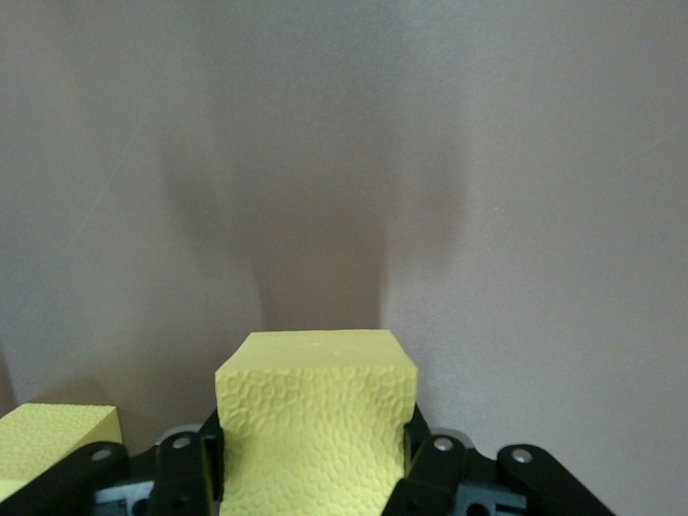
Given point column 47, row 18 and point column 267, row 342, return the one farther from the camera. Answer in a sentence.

I'd go with point column 47, row 18.

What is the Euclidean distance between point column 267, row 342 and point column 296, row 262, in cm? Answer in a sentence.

That's roughly 6.4 centimetres.

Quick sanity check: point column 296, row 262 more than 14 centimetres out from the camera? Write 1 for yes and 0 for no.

1

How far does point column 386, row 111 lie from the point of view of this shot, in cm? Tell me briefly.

Roughly 19.4 centimetres.

